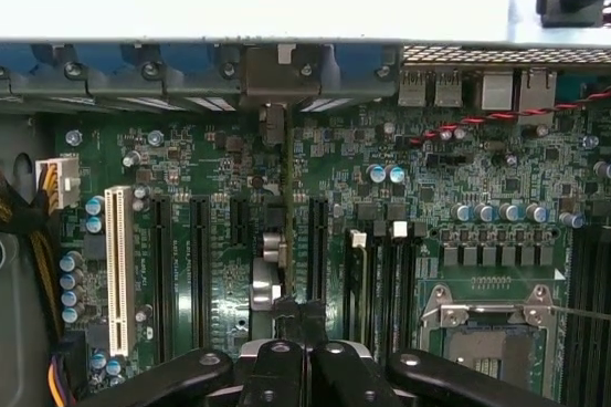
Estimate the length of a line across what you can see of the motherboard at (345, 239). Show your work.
Real size ≈ 27.4 cm
Edge pixels: (61, 234), (571, 243)
Size in pixels = √((571 - 61)² + (243 - 234)²) = 510 px
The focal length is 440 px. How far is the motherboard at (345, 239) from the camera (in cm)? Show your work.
Distance = focal length · real size / size in pixels = 440 · 27.4 / 510 = 23.6 cm
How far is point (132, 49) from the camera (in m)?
0.107
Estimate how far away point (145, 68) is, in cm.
11.3
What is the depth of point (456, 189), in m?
0.230
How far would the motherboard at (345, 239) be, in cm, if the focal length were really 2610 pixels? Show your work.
Distance = focal length · real size / size in pixels = 2610 · 27.4 / 510 = 140.2 cm
